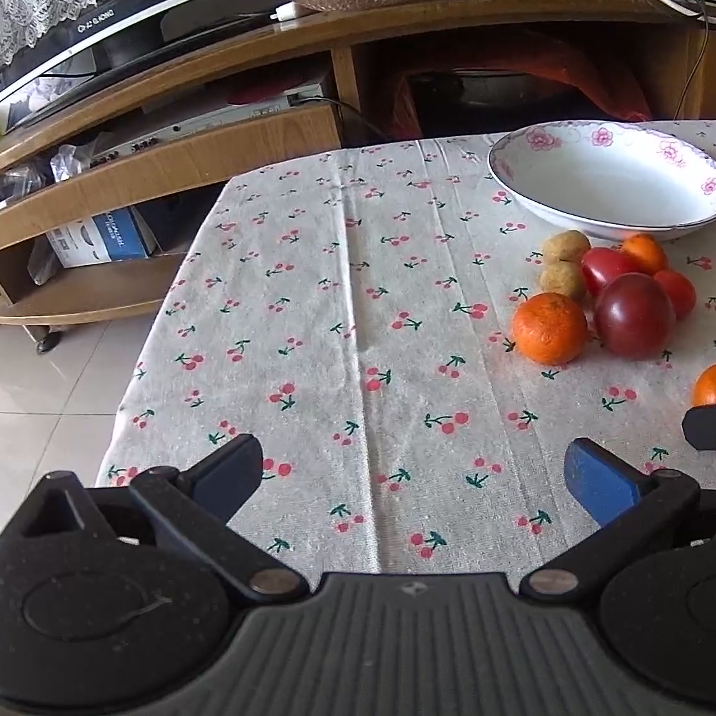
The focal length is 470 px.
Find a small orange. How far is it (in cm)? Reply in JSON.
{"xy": [549, 323], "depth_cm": 20.4}
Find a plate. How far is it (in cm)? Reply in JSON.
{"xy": [606, 180], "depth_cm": 33.2}
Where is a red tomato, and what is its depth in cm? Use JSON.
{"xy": [676, 286], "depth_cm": 21.8}
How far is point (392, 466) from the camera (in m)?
0.18
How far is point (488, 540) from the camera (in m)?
0.16
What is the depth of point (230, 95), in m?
0.46
